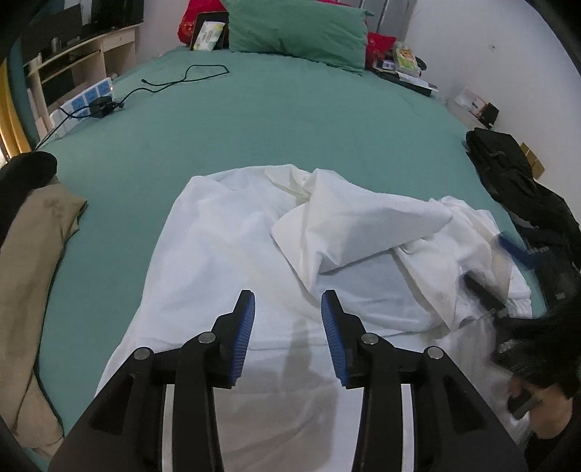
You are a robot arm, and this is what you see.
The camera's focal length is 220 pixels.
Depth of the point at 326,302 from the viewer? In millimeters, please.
It's roughly 106 millimeters from the lens.
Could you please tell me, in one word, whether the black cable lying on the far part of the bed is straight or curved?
Curved
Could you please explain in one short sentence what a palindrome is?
A palindrome is a word or phrase that reads the same forwards and backwards.
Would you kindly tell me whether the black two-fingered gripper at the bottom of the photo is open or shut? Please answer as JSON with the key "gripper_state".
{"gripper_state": "open"}
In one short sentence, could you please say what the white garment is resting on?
The white garment is resting on the green surface of the bed.
